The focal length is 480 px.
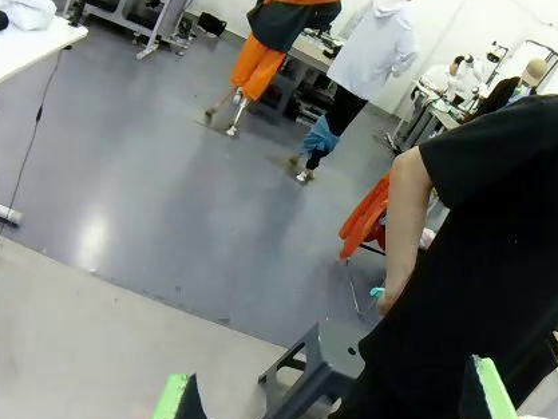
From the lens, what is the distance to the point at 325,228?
3.195m

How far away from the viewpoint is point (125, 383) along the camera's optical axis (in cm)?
156.9

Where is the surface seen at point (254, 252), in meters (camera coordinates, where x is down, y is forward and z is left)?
(0.231, 2.607, 0.132)

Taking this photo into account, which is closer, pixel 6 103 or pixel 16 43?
pixel 16 43

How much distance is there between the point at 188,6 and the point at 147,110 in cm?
237.6

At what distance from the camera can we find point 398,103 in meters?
6.482

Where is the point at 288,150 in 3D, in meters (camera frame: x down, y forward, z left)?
(-0.493, 4.001, -0.075)

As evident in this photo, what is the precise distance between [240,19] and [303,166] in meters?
3.084

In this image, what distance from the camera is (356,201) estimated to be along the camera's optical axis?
3.797 meters

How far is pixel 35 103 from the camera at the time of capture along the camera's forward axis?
284.6 cm

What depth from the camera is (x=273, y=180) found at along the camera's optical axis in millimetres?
3449

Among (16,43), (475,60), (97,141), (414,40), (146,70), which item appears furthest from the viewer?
(475,60)

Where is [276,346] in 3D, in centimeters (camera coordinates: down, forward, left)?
(60.1, 207.0, 1.5)

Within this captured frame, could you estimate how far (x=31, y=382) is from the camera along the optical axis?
138.8 centimetres

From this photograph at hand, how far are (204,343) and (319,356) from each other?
0.591m

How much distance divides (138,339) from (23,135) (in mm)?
1501

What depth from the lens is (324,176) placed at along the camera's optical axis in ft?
12.910

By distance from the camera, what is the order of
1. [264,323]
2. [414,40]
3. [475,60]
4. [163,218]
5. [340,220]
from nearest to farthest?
[264,323] → [163,218] → [414,40] → [340,220] → [475,60]

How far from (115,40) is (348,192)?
8.908ft

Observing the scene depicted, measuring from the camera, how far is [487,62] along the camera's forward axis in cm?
542.1

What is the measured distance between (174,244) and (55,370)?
986mm

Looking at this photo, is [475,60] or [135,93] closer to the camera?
[135,93]

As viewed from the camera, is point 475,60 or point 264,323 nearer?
point 264,323
